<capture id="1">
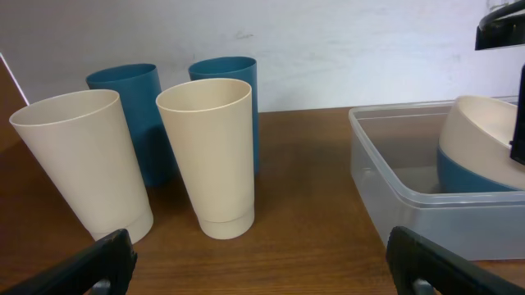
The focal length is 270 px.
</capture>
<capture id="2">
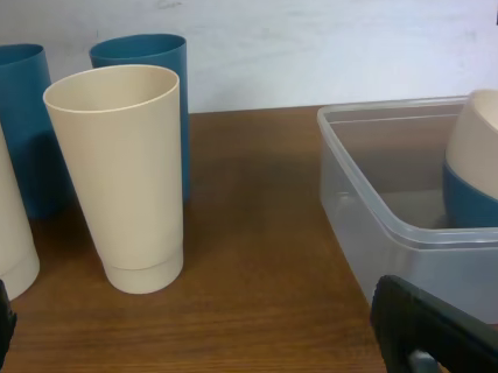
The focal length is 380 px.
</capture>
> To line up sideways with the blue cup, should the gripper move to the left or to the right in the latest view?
left
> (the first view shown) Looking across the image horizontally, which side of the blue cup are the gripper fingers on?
right
